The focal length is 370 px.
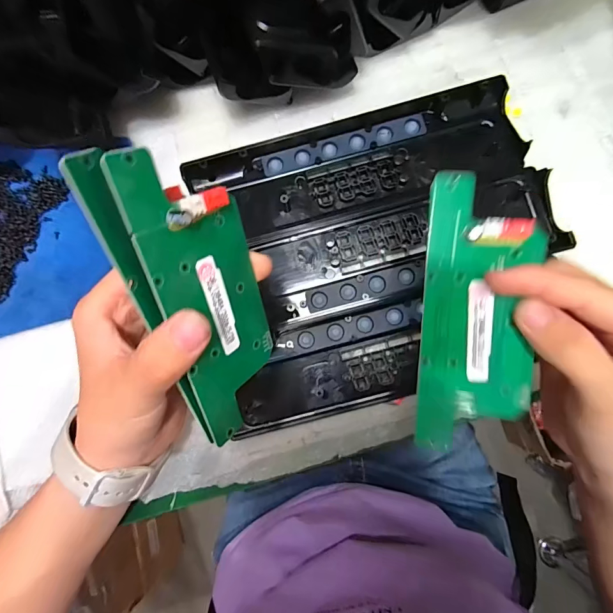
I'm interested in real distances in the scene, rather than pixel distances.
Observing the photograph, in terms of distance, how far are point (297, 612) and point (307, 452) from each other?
0.110 m

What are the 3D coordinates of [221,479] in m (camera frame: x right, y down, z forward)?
(-0.061, 0.125, 0.267)

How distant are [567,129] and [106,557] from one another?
955 millimetres

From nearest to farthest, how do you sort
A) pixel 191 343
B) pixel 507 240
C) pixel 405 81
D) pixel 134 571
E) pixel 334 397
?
pixel 191 343, pixel 507 240, pixel 334 397, pixel 405 81, pixel 134 571

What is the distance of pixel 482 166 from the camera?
0.923 ft

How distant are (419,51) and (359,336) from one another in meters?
0.234

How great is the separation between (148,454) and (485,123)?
32.0 cm

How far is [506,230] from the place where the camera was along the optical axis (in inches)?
6.84

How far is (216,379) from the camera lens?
17.9 cm

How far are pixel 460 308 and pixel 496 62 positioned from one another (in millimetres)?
229

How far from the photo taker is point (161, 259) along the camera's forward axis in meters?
0.147

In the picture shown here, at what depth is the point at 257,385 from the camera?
0.866 ft

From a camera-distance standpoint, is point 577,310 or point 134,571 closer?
point 577,310

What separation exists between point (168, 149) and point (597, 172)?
0.332 m

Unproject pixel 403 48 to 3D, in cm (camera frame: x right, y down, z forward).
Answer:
(7.8, -20.7, 29.8)

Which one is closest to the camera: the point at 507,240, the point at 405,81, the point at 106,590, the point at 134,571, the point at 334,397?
the point at 507,240

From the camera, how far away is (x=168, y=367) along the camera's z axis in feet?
0.481

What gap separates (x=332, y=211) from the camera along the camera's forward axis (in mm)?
283

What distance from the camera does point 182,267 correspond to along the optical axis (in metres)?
0.156

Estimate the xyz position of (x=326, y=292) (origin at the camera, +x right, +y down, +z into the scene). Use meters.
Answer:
(0.015, -0.010, 0.273)

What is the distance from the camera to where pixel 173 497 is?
269 mm

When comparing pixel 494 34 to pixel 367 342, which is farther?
pixel 494 34

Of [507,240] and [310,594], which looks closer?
[507,240]
